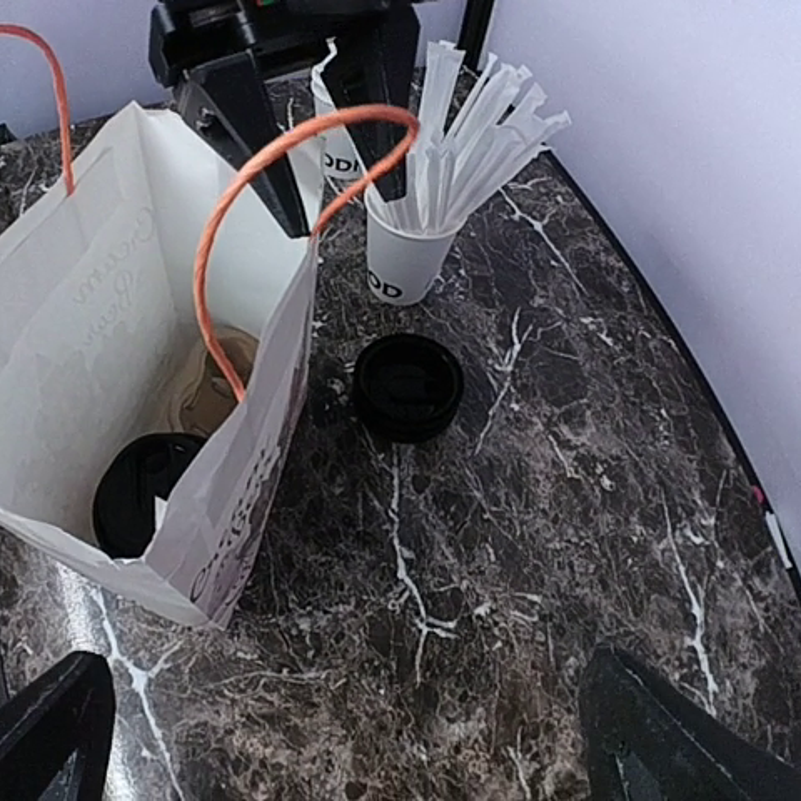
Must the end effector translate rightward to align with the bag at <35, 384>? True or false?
False.
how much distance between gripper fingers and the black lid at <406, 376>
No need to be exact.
Estimated at 39 cm.
